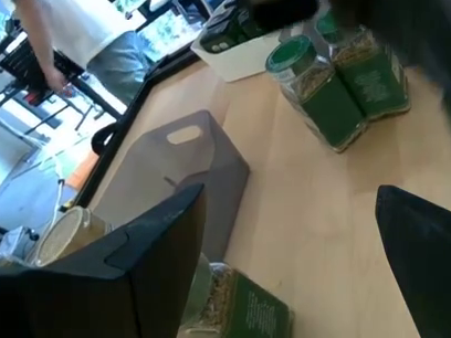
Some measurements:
Keeping the green-lidded jar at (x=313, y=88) where it is, which way must the grey bin at (x=184, y=155) be moved to reach it, right or left?
a. left b. right
b
Image-space vertical direction needed to move the grey bin at (x=184, y=155) onto the green-lidded jar: up or down?
a. down b. up
b
Is the grey bin at (x=184, y=155) supposed to come closer to the camera or go farther from the camera to get to the green-lidded jar?
a. farther b. closer
b
